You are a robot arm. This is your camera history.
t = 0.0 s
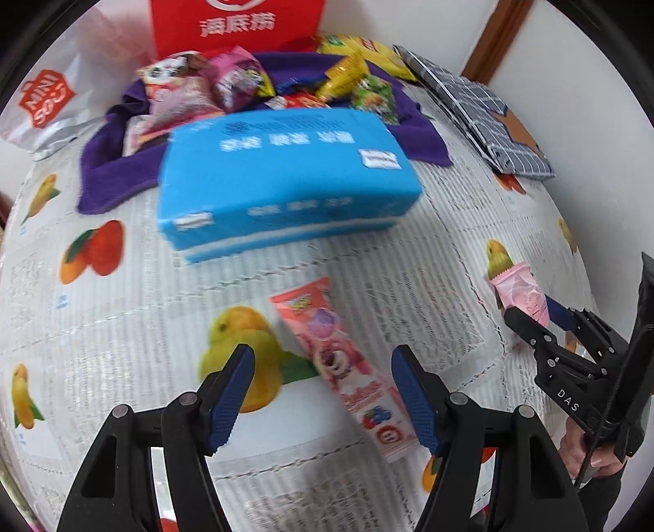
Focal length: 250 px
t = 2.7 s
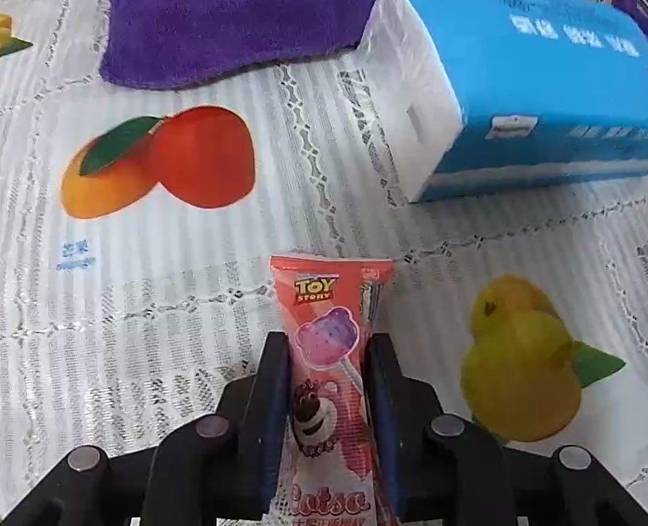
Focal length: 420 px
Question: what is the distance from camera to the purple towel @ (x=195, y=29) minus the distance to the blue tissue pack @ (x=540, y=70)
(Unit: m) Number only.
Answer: 0.033

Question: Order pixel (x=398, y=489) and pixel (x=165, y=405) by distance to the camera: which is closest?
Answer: pixel (x=398, y=489)

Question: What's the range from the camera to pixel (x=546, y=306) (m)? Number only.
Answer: 0.154

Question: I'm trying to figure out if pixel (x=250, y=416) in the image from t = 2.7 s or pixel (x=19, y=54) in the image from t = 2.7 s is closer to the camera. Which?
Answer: pixel (x=250, y=416) in the image from t = 2.7 s

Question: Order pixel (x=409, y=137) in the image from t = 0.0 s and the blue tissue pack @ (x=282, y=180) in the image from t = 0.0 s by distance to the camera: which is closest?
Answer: blue tissue pack @ (x=282, y=180) in the image from t = 0.0 s

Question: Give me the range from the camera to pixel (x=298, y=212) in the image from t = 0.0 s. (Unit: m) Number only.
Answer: 0.133

